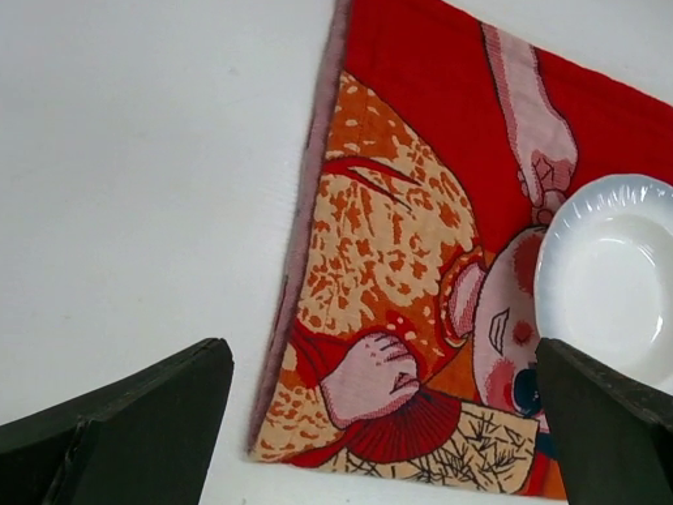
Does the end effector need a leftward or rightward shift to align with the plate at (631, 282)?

right

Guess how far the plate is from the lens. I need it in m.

roughly 0.447m

